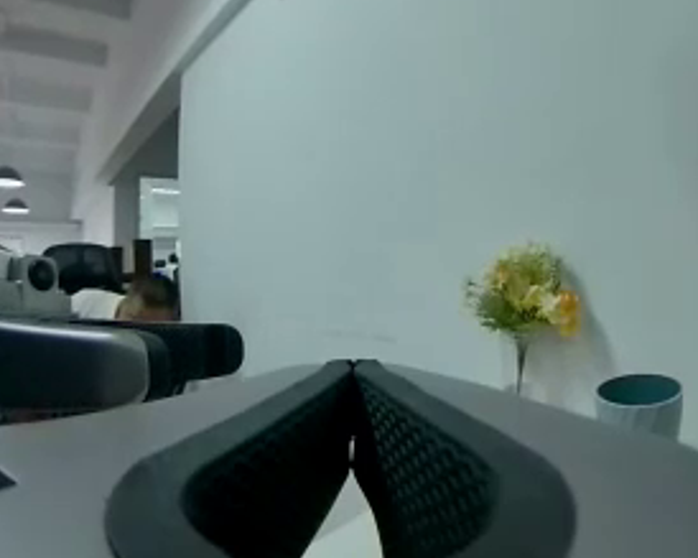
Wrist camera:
As for the spot at pixel 136,72 and the spot at pixel 536,44, the farther away is the spot at pixel 136,72.
As for the spot at pixel 671,75 and the spot at pixel 177,85, the farther away is the spot at pixel 177,85.
As for the spot at pixel 253,299 and the spot at pixel 436,164, the farther away is the spot at pixel 253,299.
The estimated distance from the spot at pixel 536,44 to the spot at pixel 253,299 is one hundred twelve centimetres.
The range from the camera to the spot at pixel 306,21 is ninety-seven centimetres.
The actual distance between the spot at pixel 306,21 and the spot at pixel 671,75 is close to ninety-seven centimetres.
The vector from the spot at pixel 436,164 to the spot at pixel 136,72 has a length of two hundred eighty centimetres.
